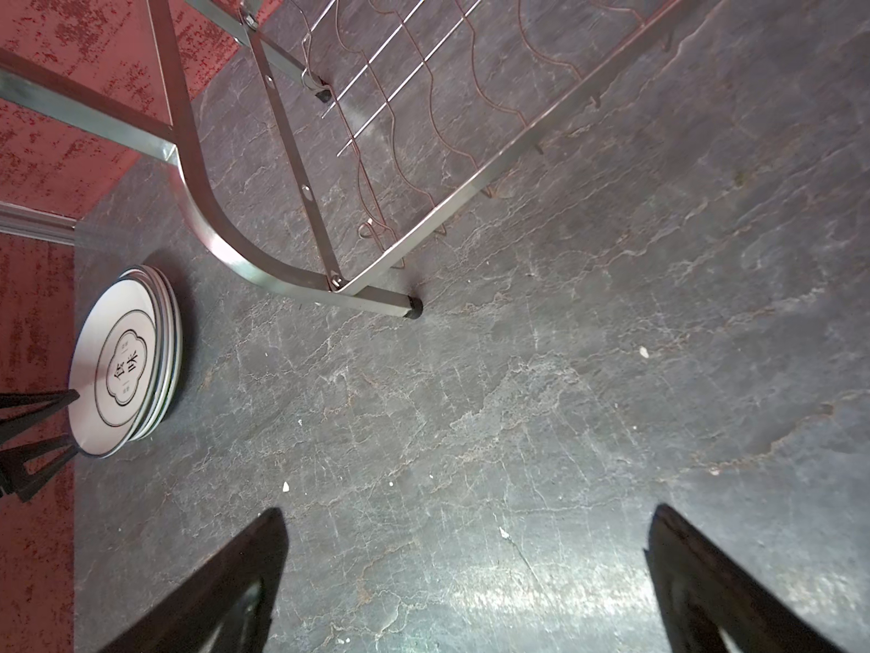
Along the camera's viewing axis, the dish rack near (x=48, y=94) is 0.14 m out.
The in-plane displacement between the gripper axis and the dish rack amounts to 0.16 m left and 0.10 m up.
